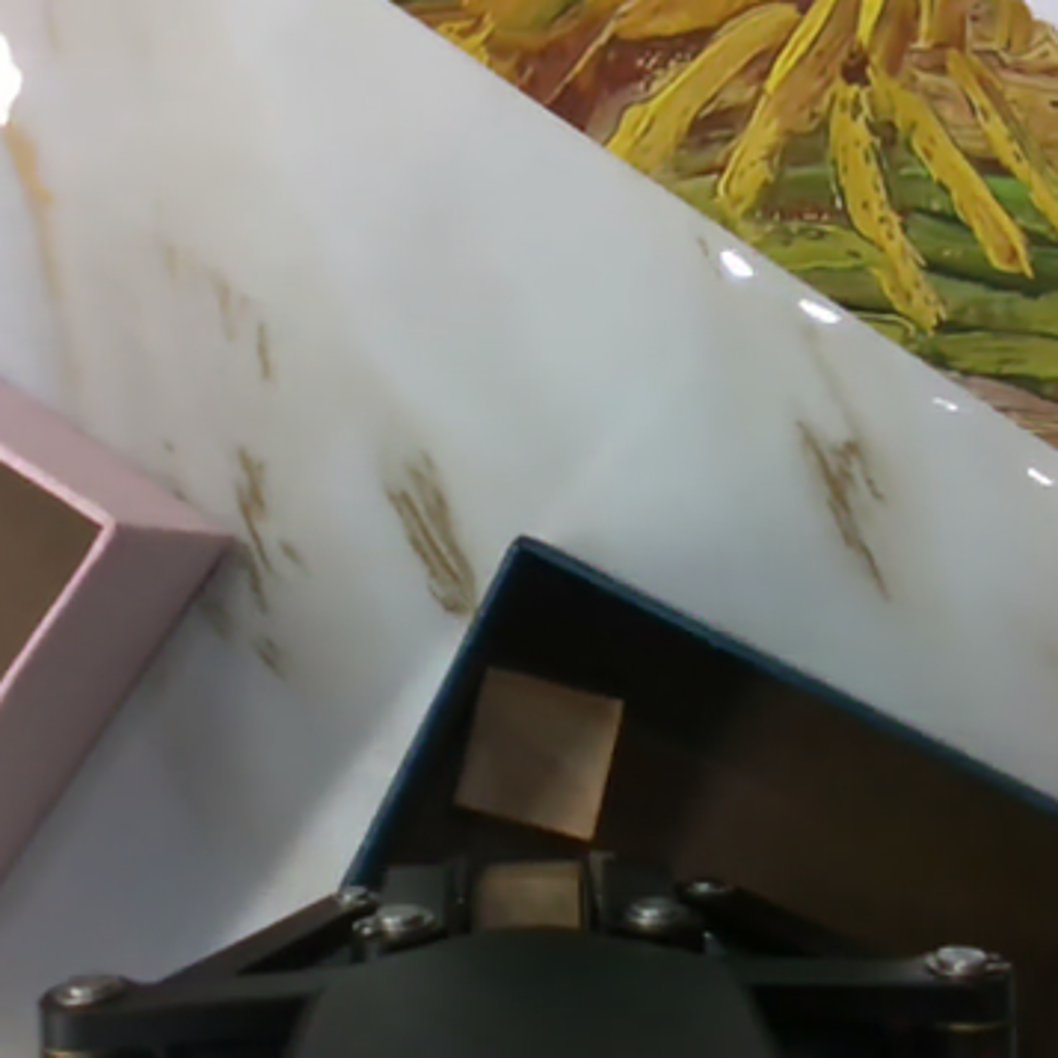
point-to-point distance the small pale wooden cube @ 546,727–the navy box @ 783,792: 6.3 centimeters.
object width the small pale wooden cube @ 546,727: 3.0 centimeters.
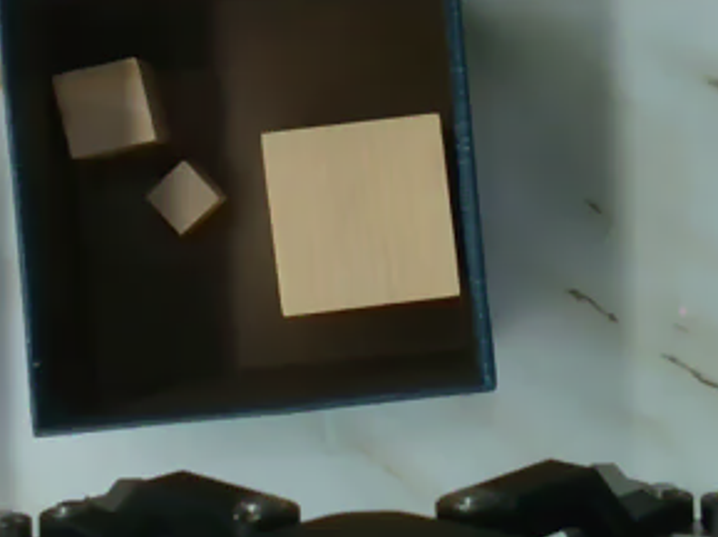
point-to-point distance the navy box @ 299,38–the small pale wooden cube @ 108,95: 7.5 centimeters.
object width the pale wooden block @ 356,175: 5.9 centimeters.
